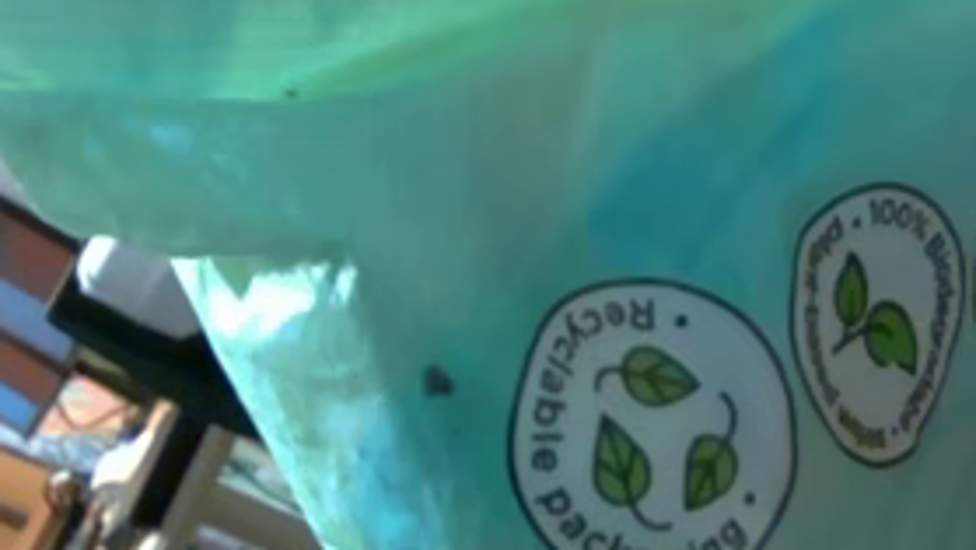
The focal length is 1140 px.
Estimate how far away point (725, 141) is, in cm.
6.8
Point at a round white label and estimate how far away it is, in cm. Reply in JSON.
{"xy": [655, 460], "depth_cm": 6.8}
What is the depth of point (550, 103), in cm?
6.6
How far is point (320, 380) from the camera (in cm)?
6.6
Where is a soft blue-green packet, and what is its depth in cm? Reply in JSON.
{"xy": [669, 176], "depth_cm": 6.7}
